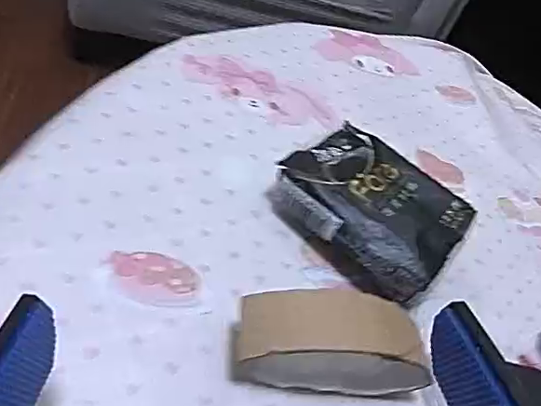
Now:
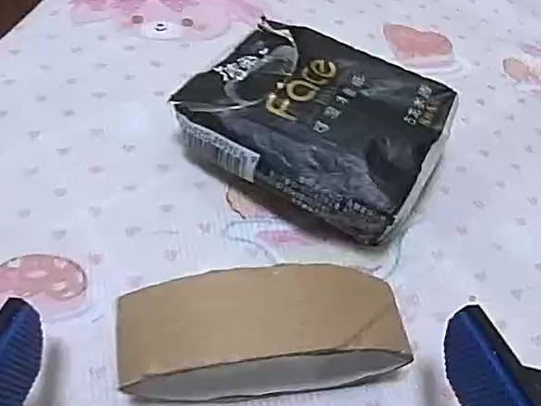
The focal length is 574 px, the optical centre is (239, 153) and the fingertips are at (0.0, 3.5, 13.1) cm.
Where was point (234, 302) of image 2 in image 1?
[335, 313]
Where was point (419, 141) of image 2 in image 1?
[448, 239]
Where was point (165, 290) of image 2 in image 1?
[286, 296]
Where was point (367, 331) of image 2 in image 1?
[412, 353]
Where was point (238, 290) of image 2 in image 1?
[338, 306]
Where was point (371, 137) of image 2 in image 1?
[419, 228]
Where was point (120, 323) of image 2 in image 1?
[245, 313]
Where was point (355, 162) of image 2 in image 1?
[408, 242]
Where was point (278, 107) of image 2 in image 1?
[359, 191]
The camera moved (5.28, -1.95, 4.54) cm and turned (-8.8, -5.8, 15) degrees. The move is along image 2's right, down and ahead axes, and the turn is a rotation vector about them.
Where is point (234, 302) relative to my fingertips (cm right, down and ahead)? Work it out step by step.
Same point in image 1: (335, 313)
Lens distortion: small
Without the rotation = (335, 313) rotated by (8.8, 5.8, -15) degrees = (419, 187)
Disparity in x = 419 - 234 = 185 px
Pixels from centre = 419 - 239 = 180 px
Depth = (focal length * move right - pixels from centre * move ahead) / disparity = (574 * 5.28 - 180 * 4.54) / 185 = (3030.72 - 817.2) / 185 = 2213.52 / 185 = 12.0 cm
Right of the camera = (x - centre x) * depth / focal length = (234 - 239) * 12.0 / 574 = -0.1 cm
Down from the camera = (y - centre y) * depth / focal length = (302 - 153) * 12.0 / 574 = 3.1 cm
Offset = (right, down, depth) - fingertips = (-0.1, 3.1, 12.0) - (0.0, 3.5, 13.1) = (-0.1, -0.4, -1.1) cm
Is that point where the fingertips would close? yes
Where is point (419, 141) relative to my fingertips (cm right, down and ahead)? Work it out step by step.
Same point in image 1: (448, 239)
Lens distortion: too large to triangulate
Depth by eye ~ 15.5 cm
Right of the camera = (x - centre x) * depth / focal length = (419 - 239) * 15.5 / 574 = 4.9 cm
Down from the camera = (y - centre y) * depth / focal length = (141 - 153) * 15.5 / 574 = -0.3 cm
Offset = (right, down, depth) - fingertips = (4.9, -0.3, 15.5) - (0.0, 3.5, 13.1) = (4.9, -3.8, 2.4) cm
Is that point where the fingertips would close? no
